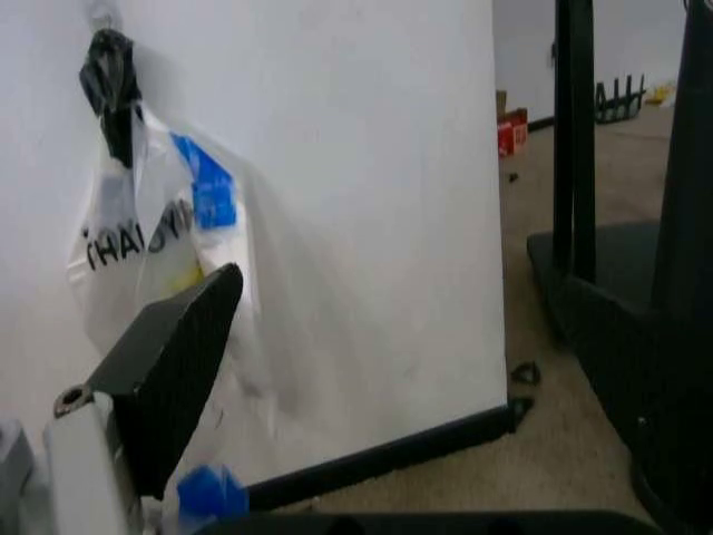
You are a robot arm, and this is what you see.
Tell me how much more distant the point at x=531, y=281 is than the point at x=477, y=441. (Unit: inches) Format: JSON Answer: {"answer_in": 16}
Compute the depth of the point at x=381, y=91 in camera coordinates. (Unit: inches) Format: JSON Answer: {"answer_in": 20}
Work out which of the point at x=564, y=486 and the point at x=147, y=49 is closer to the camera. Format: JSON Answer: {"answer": "point at x=147, y=49"}
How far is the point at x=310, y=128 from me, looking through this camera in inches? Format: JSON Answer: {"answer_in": 20}
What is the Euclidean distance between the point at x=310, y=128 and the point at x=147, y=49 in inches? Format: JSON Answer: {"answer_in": 9}
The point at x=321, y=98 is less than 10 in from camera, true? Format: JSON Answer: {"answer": false}
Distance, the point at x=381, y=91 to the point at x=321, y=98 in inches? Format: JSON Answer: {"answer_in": 3}
